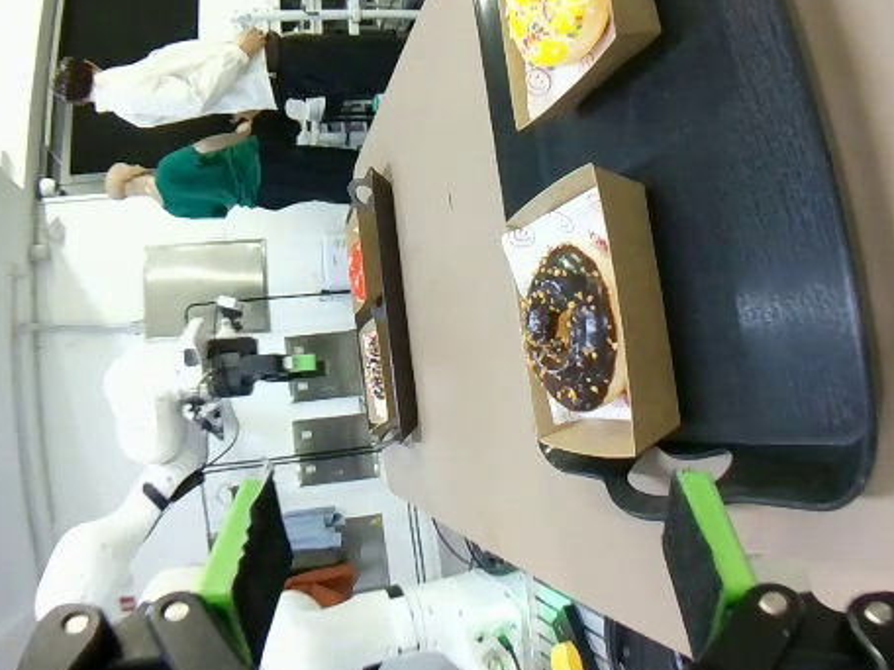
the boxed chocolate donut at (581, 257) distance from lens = 35.9cm.
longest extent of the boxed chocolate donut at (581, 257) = 14.6cm.
